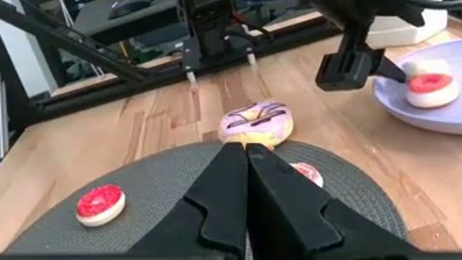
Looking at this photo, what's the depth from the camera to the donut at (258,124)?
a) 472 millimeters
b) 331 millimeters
a
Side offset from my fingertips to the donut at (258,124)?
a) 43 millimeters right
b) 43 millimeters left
a
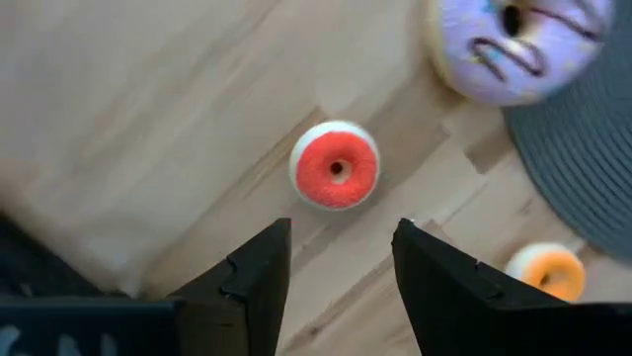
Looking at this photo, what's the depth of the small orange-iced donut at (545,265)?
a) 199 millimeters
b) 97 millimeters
a
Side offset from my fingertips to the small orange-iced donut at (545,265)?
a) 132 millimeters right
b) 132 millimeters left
a
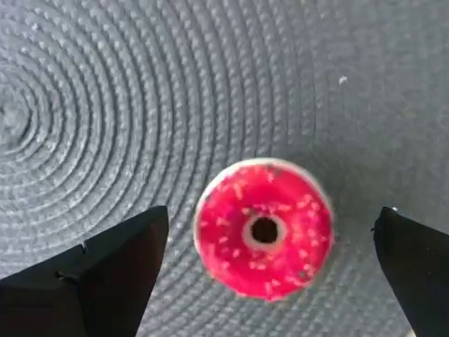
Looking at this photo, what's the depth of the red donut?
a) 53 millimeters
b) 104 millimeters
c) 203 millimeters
b
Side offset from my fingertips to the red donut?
5 millimeters left
